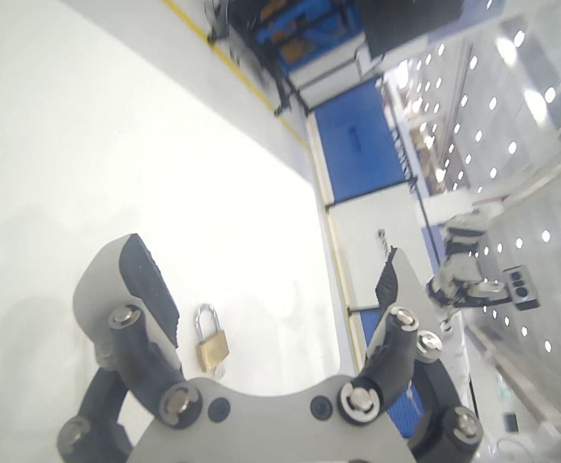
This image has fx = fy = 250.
Of point 206,309 and point 396,117, which sits deeper in the scene?
Answer:
Point 396,117.
How far is point 192,12 to point 496,410?
Answer:
8.12 m.
Which of point 433,292 or point 328,118 is the shorter distance from the camera?
Answer:
Point 433,292.
Which object lies further away from the lens, point 496,410 or point 192,12?
Answer:
Point 496,410.
